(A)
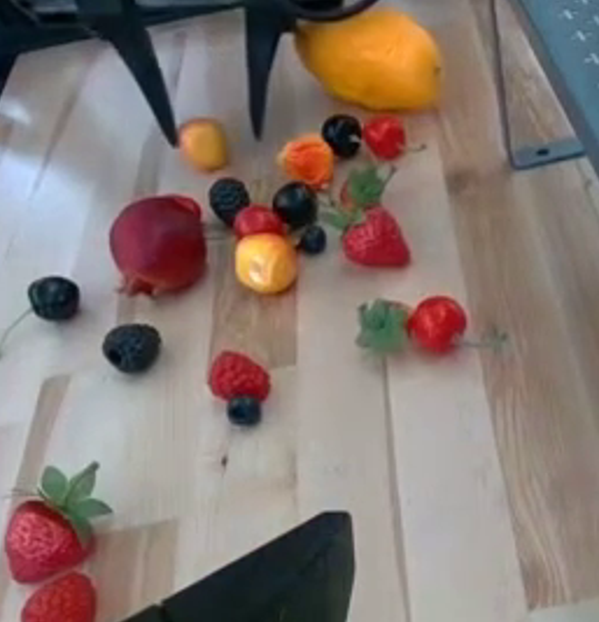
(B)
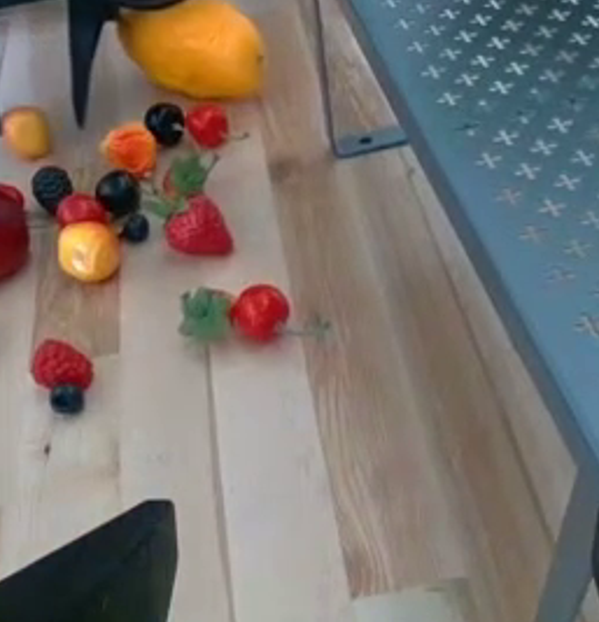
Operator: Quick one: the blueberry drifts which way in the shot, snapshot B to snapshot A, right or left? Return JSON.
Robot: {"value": "right"}
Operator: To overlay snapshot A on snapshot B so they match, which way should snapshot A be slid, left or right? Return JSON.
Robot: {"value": "left"}
